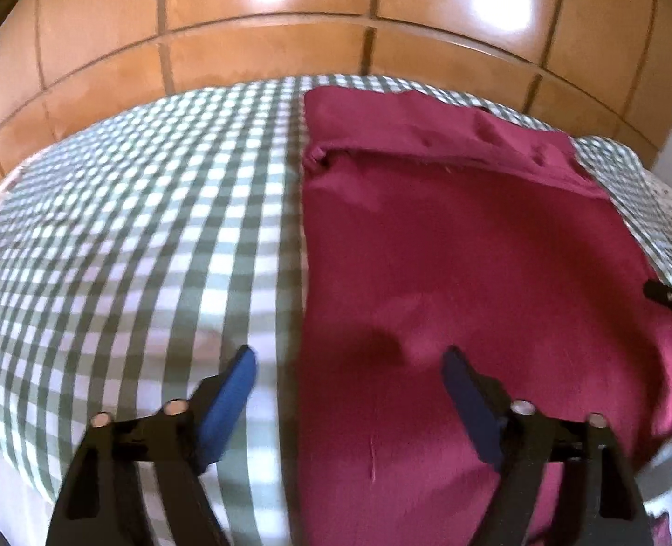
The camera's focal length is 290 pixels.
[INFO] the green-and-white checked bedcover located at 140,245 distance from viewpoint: 17.5 cm.
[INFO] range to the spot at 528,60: 37.9 cm.
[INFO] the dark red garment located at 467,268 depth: 15.9 cm.
